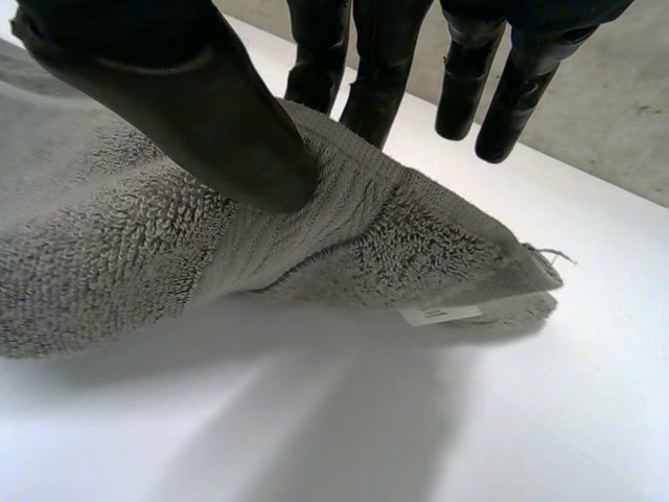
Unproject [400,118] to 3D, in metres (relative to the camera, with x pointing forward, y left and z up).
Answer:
(0.628, -0.107, 0.197)

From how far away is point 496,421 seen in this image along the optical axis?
249 mm

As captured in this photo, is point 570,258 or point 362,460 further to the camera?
point 570,258

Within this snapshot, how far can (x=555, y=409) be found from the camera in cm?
26.2

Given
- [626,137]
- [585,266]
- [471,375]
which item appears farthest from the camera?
[626,137]

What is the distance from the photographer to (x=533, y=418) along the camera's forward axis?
0.833ft

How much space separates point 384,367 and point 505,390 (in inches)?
3.20

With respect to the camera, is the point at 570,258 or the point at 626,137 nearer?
the point at 570,258

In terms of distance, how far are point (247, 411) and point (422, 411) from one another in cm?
10.4

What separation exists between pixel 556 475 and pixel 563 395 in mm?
59

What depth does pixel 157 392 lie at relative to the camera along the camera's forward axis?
22.9 cm

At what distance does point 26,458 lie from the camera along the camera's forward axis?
0.646ft

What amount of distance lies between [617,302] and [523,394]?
0.173m

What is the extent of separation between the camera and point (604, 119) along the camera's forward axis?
59.7 centimetres

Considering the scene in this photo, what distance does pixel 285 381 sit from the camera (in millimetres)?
246

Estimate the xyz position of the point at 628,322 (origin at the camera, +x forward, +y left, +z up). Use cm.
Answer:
(34.6, -25.3, -6.4)

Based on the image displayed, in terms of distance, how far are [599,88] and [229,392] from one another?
0.646 m

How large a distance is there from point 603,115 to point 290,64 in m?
0.492

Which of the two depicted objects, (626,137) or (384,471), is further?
(626,137)

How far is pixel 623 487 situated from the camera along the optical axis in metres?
0.232

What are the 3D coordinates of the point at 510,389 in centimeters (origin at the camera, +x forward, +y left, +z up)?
(26.8, -11.8, -9.3)

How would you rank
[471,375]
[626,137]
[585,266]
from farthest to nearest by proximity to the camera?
[626,137], [585,266], [471,375]

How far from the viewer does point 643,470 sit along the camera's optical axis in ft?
0.798
